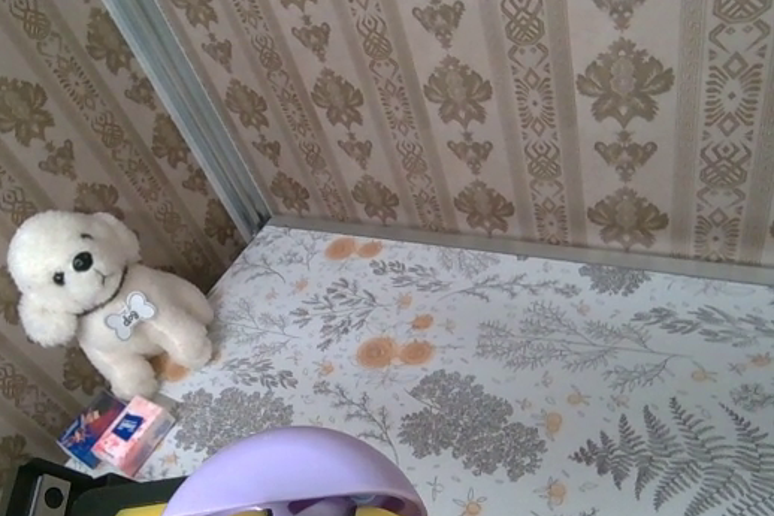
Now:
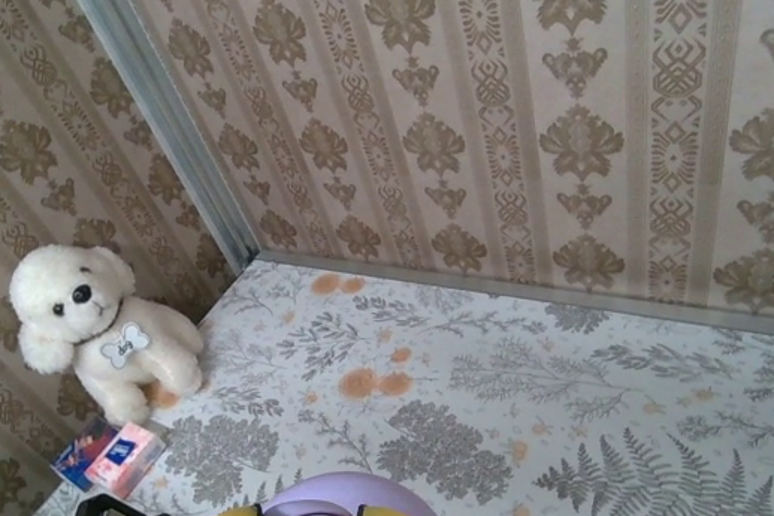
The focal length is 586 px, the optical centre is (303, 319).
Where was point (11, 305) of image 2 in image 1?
[9, 275]
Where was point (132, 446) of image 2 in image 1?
[139, 421]
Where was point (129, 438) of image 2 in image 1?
[136, 413]
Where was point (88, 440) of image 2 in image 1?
[95, 415]
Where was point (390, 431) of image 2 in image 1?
[412, 403]
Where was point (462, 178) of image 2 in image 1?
[488, 129]
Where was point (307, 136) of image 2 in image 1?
[319, 89]
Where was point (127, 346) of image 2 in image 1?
[133, 316]
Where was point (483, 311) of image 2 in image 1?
[511, 274]
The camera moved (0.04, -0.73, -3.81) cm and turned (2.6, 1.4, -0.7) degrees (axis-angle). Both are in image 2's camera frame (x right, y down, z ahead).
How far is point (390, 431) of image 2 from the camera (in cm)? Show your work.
In image 1: (412, 403)
Lens distortion: small
With the camera's turn undone = (412, 403) rotated by (-2.6, -1.4, 0.7) degrees = (397, 431)
Shift in x = 397 - 390 = 7 px, too small to triangulate
Depth by eye ~ 55.8 cm
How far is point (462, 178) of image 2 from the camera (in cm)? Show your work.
In image 1: (488, 129)
Lens distortion: small
With the camera's turn undone = (488, 129) rotated by (-2.6, -1.4, 0.7) degrees = (472, 161)
Shift in y = 161 - 178 = -17 px
Pixels from centre = 161 - 319 = -158 px
Depth = (focal length * move down - pixels from centre * move ahead) / shift = (586 * (-0.73) - (-158) * (-3.81)) / (-17) = (-427.78 - 601.98) / (-17) = -1029.76 / (-17) = 60.6 cm
